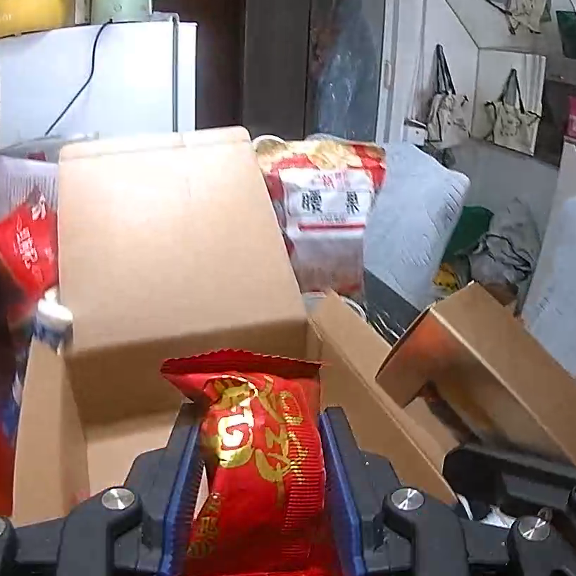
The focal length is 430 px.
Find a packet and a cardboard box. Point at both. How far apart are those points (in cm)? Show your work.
Packet: pixel (323, 185), depth ≈ 51.9 cm
Cardboard box: pixel (468, 348), depth ≈ 11.5 cm
Offset across the image ≈ 16.2 cm
Depth offset = 51.9 − 11.5 = 40.4 cm
Distance = √(offset across the image² + depth offset²) = √(16.2² + 40.4²) = 43.5 cm
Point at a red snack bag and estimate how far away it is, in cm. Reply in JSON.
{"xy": [260, 541], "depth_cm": 9.4}
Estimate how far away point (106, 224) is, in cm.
40.9
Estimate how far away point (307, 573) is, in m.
0.097
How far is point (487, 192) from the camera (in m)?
2.091
